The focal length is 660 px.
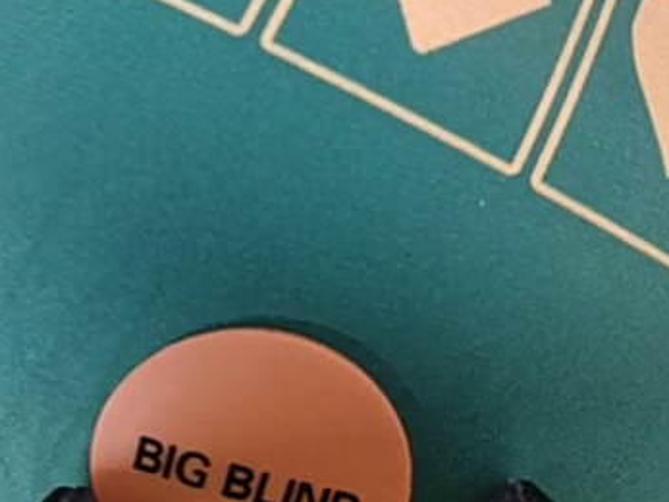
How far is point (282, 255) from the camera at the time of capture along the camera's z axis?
9.4cm

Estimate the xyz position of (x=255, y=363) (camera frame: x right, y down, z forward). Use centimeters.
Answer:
(-1.1, 1.6, 9.1)

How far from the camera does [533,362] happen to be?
98 millimetres

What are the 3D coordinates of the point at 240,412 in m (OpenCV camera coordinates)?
(-0.013, 0.023, 0.091)

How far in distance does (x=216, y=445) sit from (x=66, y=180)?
0.04 meters

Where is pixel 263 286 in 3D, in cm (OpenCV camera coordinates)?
(-1.0, 0.5, 9.5)

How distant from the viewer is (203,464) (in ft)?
0.30

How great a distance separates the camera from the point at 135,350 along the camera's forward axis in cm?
9.5

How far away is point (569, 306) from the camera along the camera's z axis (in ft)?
0.32

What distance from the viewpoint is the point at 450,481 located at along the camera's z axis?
9.9 centimetres

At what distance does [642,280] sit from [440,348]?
0.113 ft

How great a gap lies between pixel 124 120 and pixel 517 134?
58mm

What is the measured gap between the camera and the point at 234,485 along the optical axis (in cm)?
9.2

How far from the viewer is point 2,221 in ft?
0.30

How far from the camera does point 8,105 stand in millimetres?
91

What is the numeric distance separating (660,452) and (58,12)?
122 millimetres

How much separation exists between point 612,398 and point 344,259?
0.05 metres

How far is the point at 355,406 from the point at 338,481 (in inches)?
0.47
